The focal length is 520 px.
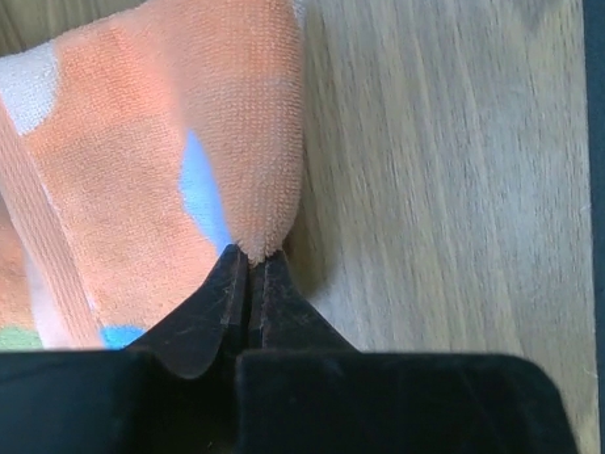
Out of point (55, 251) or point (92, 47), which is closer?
point (92, 47)

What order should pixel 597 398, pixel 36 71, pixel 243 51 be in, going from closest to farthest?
pixel 243 51 → pixel 36 71 → pixel 597 398

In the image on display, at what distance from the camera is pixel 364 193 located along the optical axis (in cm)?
18.2

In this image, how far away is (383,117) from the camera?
6.87 inches

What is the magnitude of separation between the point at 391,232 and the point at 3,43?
0.160 metres

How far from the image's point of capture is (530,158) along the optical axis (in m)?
0.173

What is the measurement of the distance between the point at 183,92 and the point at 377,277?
0.094 meters

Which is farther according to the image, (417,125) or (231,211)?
(417,125)

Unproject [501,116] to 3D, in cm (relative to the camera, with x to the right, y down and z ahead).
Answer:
(6.6, -3.7, 17.0)

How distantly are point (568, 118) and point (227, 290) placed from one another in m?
0.129

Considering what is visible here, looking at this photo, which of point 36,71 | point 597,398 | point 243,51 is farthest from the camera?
point 597,398

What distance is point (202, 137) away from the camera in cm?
16.0

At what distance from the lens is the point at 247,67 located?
150 mm

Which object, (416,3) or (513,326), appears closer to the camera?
(416,3)

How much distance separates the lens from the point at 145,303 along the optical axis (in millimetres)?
186

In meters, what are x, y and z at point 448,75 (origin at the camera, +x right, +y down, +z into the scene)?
(0.048, -0.050, 0.169)

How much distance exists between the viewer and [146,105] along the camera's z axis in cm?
16.8

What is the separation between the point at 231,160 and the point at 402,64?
6.6cm

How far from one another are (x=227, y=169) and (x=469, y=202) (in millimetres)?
84

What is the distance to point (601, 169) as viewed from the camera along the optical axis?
17.2 centimetres

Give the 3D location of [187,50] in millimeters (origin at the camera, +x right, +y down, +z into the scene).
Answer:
(-36, -55, 156)

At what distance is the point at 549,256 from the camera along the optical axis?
0.181m

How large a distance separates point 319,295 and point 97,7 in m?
0.132
